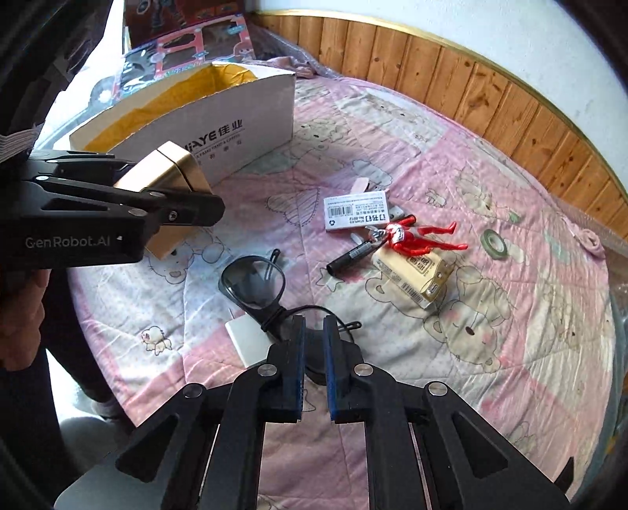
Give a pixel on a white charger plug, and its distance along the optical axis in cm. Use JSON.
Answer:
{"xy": [247, 337], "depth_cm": 19.1}

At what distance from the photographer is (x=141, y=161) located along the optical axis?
0.376ft

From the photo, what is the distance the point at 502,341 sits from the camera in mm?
206

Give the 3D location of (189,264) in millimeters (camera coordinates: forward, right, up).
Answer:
(233, -128, -5)

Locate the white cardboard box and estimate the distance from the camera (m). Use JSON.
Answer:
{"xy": [236, 130], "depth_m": 0.261}

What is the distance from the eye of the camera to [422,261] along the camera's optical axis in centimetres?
22.7

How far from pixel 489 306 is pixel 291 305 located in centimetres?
23.4

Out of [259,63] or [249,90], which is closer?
[249,90]

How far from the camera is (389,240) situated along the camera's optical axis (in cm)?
22.8

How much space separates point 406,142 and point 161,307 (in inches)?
18.59

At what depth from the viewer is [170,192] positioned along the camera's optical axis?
103 mm

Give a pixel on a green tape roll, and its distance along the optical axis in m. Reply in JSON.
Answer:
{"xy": [493, 243], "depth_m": 0.283}

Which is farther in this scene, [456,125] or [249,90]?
[456,125]

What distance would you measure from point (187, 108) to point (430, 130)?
1.658ft

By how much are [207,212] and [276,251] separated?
12.3 centimetres

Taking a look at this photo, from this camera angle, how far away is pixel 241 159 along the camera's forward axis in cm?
30.5

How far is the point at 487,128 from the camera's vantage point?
42.6 cm

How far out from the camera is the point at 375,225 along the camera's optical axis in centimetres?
24.7

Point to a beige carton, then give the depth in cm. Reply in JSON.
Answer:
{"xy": [416, 279], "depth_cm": 21.8}

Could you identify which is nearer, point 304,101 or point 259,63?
point 304,101

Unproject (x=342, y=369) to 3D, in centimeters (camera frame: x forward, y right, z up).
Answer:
(8.0, 1.1, -3.9)

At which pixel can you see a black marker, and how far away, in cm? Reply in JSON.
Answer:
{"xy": [353, 255], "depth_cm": 24.0}
